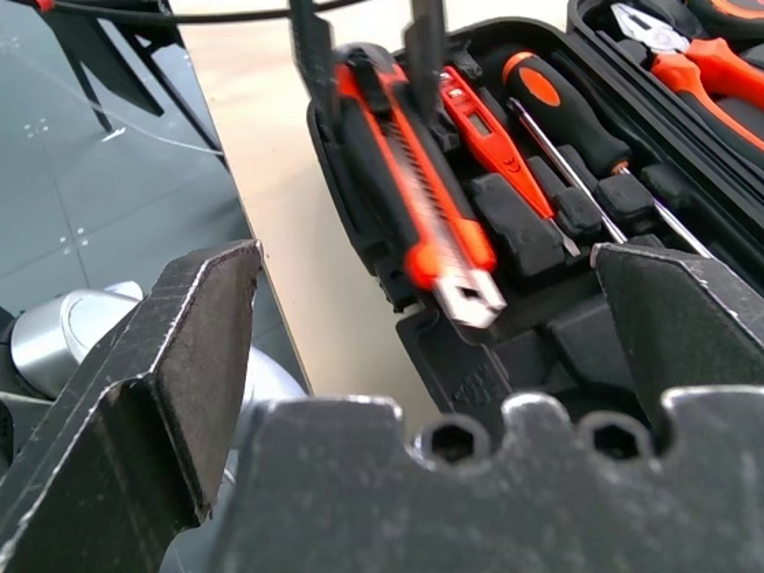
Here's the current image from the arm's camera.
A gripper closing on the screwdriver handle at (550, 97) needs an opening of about 23 mm.
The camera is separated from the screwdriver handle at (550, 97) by 254 mm.
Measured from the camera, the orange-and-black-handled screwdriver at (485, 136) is 248 mm away.
